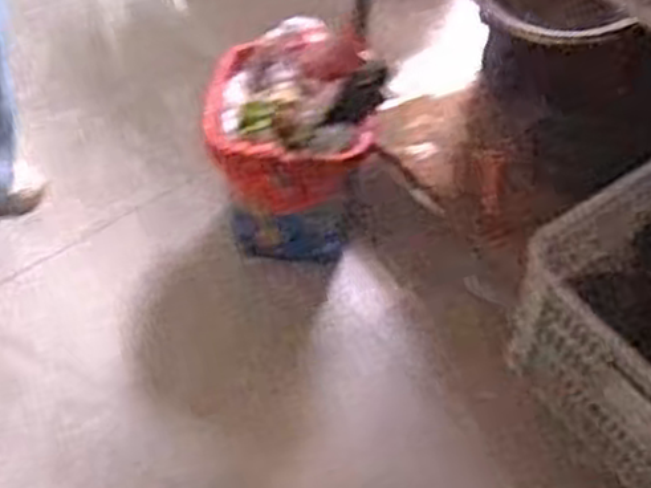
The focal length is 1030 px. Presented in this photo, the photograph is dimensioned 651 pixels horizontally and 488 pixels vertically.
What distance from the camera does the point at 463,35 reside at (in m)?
1.857

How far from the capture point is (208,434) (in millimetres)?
1565

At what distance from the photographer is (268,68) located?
1.634m

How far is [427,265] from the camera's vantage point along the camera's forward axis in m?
1.709

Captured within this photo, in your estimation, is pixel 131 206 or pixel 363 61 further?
pixel 131 206

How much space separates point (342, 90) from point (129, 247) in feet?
1.580

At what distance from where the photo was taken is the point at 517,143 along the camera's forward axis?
178.0cm

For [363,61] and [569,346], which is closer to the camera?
[569,346]

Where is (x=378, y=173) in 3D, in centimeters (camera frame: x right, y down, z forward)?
(8.5, -11.5, 167.9)

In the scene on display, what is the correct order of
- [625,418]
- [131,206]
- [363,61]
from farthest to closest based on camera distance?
1. [131,206]
2. [363,61]
3. [625,418]

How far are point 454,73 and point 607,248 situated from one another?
1.795ft

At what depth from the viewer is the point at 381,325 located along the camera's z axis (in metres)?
1.663

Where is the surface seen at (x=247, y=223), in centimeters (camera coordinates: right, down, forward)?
(-13.1, -3.4, 172.0)

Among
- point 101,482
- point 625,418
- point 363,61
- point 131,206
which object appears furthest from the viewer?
point 131,206

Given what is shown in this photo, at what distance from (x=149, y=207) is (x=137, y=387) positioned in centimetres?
40.2

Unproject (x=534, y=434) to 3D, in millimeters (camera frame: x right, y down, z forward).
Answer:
(299, 273, 1510)

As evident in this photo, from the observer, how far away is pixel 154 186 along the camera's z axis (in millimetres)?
1890

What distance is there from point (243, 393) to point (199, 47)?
3.808 feet

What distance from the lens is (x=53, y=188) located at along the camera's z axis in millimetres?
1816

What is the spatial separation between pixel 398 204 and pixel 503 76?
318 millimetres

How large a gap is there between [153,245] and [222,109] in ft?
1.121

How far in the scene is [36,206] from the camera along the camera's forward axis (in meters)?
1.783
